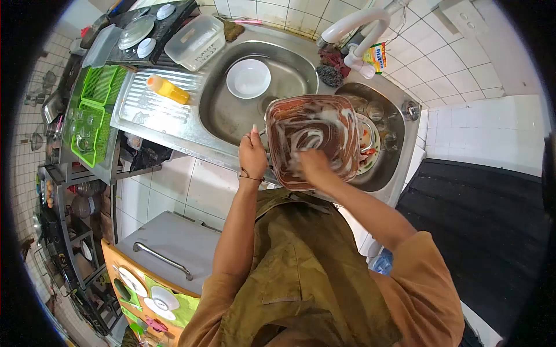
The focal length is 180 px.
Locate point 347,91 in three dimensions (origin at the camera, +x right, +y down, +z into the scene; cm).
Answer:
(23.6, -31.7, 57.2)

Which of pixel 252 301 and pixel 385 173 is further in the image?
pixel 385 173

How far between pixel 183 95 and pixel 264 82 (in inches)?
11.39

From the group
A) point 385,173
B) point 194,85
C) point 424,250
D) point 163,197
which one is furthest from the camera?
point 163,197

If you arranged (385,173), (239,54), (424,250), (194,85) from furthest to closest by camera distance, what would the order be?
(385,173), (239,54), (194,85), (424,250)

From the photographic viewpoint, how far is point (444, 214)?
0.934 meters

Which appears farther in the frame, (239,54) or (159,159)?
(159,159)

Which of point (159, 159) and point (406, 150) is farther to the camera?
point (159, 159)

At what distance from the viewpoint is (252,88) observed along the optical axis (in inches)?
22.48

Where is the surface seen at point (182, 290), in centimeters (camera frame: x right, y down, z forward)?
(-43.6, 49.1, 56.4)

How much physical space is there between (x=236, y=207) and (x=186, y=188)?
3.748 feet

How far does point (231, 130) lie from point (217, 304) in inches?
21.88

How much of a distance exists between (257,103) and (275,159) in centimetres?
26.3

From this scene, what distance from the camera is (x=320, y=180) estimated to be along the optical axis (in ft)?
1.347

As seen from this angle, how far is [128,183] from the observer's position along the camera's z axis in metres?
1.228

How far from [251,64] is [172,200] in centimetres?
126.0

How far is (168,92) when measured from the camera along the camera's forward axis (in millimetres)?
354

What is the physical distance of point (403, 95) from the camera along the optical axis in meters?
0.521

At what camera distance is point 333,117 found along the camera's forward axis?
50.8 centimetres

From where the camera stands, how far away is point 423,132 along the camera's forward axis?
1400 mm

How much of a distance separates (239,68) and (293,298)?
70.8cm

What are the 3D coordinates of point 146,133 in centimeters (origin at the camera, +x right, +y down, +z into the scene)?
(-46.6, -15.2, 46.4)

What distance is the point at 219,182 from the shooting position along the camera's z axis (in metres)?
1.275
